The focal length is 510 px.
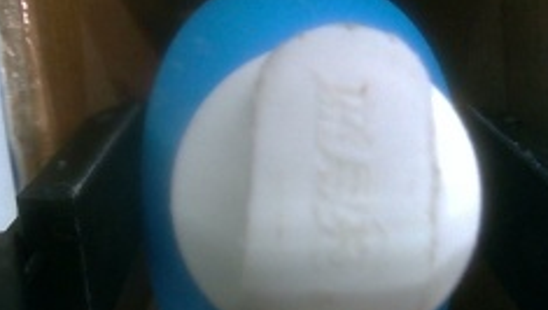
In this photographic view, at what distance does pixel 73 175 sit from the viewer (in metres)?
0.066

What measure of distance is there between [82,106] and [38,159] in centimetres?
1.7

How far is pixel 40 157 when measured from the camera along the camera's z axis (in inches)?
3.11

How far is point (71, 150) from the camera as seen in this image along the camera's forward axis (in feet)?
0.243

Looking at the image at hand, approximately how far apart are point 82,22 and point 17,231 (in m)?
0.058

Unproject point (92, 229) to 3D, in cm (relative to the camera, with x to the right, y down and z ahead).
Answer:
(-2.5, 1.0, 6.8)

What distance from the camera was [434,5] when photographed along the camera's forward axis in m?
0.140

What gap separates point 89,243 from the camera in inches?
2.67

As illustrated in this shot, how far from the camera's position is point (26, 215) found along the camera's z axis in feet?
0.207

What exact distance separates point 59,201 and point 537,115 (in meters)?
0.077

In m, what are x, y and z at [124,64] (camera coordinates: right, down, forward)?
(-0.040, -0.025, 0.134)

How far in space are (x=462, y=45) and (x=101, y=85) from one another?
89mm

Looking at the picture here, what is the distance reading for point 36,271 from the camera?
0.064 metres

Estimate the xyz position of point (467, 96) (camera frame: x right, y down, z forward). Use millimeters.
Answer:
(48, -15, 128)

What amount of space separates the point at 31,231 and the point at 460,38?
0.109m

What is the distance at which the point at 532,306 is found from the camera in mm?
78

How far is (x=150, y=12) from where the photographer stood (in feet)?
0.530
